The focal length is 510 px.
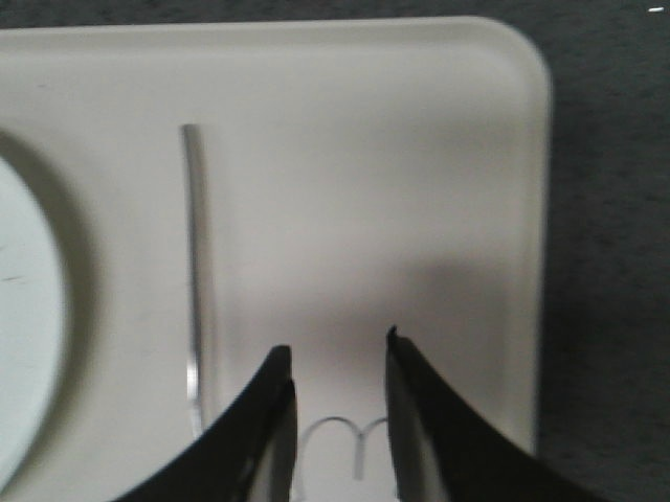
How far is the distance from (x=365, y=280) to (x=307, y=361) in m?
0.04

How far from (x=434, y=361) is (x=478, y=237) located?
0.170 feet

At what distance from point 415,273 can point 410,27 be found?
9.9cm

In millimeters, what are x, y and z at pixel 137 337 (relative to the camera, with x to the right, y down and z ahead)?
(-80, 40, 213)

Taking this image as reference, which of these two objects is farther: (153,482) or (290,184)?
(290,184)

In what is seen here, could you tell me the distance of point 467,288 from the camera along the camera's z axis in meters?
0.20

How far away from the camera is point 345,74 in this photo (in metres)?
0.22

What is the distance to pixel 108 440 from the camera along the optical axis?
0.21 m

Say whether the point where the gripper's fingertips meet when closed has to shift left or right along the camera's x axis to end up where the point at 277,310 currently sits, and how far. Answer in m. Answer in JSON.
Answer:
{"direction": "left", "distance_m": 0.025}

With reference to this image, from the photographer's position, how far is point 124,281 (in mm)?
216

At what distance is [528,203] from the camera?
202 mm

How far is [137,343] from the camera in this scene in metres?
0.21

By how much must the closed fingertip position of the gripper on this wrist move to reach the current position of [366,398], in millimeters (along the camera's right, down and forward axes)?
(11, 31, 87)

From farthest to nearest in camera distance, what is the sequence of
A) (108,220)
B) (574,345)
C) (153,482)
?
(108,220)
(574,345)
(153,482)

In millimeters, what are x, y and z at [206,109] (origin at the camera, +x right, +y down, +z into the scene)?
(-54, -56, 223)

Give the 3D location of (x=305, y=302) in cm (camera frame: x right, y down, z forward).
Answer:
(-1.1, 2.6, 21.0)

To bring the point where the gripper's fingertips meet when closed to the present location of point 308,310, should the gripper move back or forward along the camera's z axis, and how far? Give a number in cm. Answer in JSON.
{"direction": "forward", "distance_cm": 9.3}

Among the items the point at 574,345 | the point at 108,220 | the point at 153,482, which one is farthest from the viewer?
the point at 108,220

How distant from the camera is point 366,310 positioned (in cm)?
20.7

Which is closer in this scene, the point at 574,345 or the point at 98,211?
the point at 574,345

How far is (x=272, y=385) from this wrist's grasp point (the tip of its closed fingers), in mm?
28

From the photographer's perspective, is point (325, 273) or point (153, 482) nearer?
point (153, 482)

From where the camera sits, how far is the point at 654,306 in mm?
199

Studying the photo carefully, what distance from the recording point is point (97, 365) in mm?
213

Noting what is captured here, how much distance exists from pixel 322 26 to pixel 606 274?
5.89 inches

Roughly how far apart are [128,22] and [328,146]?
4.13 inches

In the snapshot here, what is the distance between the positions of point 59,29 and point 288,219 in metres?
0.13
